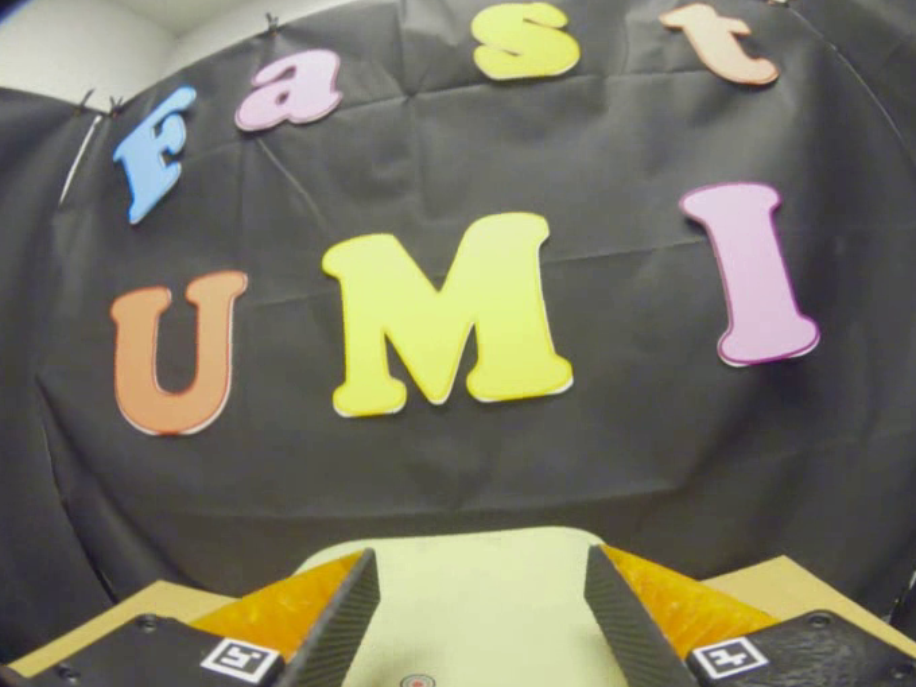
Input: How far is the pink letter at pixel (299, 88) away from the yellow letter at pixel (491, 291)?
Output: Just about 64.9cm.
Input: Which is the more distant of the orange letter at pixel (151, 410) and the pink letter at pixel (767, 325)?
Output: I think the orange letter.
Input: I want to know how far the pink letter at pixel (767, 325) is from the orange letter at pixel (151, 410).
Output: roughly 100.1cm
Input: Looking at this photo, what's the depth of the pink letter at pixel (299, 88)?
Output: It's about 62.7cm away.
